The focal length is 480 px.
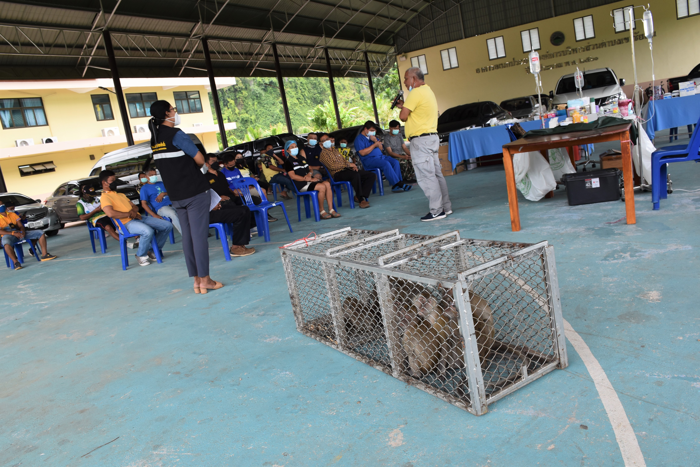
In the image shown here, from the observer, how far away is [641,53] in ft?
61.4

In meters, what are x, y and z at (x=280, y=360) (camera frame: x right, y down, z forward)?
(-0.38, 0.70, 2.65)

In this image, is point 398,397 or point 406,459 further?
point 398,397

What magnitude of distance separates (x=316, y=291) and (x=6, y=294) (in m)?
4.61

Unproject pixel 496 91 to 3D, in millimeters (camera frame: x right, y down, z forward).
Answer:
(6467, -6281, 21375)

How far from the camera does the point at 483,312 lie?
213 cm

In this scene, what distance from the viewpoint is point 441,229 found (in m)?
4.87

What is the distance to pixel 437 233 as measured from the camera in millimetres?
4699

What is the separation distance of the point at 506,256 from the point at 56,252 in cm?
846

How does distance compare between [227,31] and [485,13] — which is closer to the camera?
[227,31]

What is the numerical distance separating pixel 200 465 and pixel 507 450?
1138 millimetres

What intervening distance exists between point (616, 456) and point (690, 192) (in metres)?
4.19

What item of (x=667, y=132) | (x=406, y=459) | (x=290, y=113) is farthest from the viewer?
(x=290, y=113)

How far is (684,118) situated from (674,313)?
4.53 metres

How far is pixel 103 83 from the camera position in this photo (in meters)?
17.2

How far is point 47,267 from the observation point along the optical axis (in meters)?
6.89

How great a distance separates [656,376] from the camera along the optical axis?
1908 millimetres

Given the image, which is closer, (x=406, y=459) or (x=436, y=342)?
(x=406, y=459)

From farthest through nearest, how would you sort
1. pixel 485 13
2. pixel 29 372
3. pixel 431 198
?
pixel 485 13, pixel 431 198, pixel 29 372

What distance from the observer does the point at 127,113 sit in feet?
44.4

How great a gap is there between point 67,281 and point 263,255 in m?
2.49

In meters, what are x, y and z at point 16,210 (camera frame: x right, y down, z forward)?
(-7.01, -0.48, 10.16)

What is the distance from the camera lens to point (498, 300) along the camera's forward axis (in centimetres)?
287
